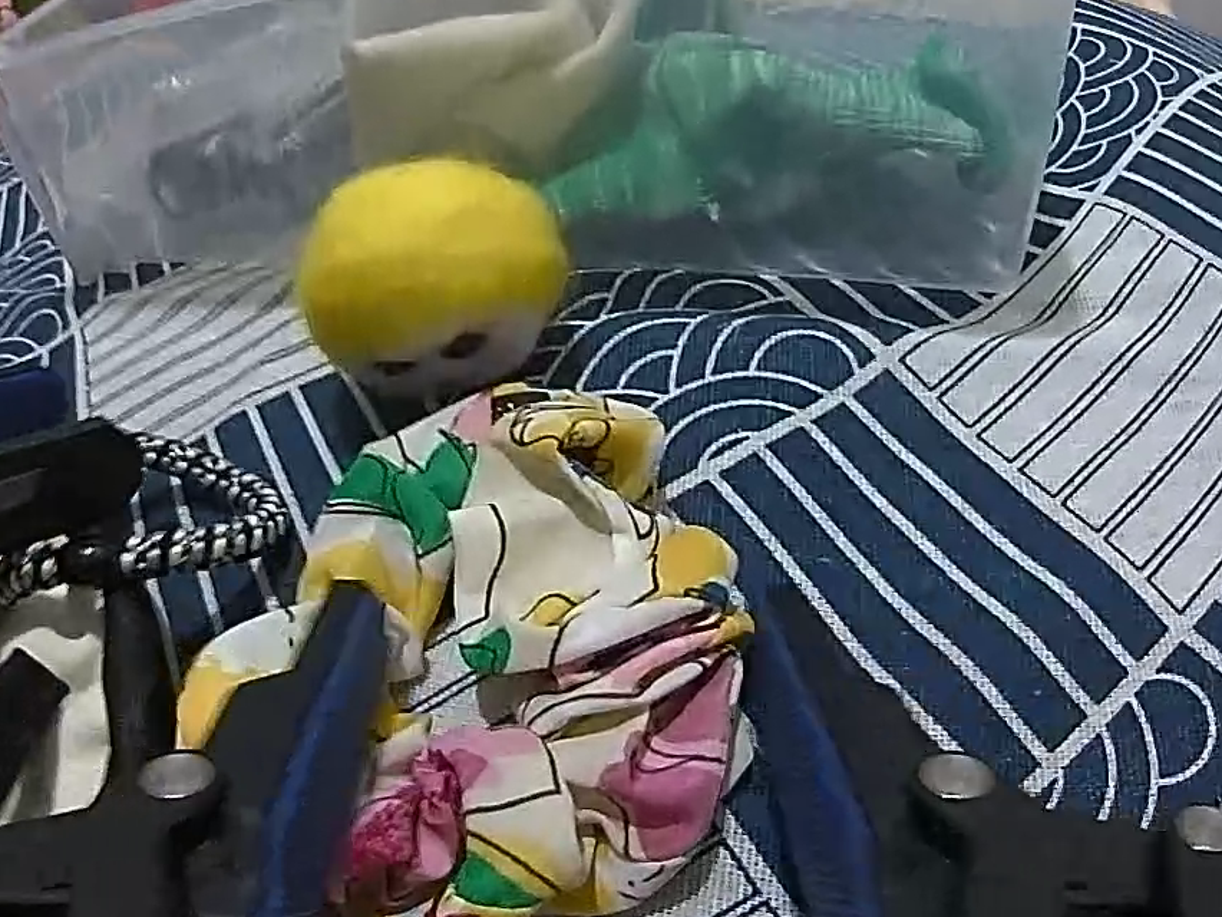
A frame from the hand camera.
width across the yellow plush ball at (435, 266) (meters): 0.043
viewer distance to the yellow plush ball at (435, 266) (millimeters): 140
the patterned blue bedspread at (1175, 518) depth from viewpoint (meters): 0.119
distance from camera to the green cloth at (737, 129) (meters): 0.155
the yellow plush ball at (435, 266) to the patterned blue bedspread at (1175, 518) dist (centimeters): 12.9
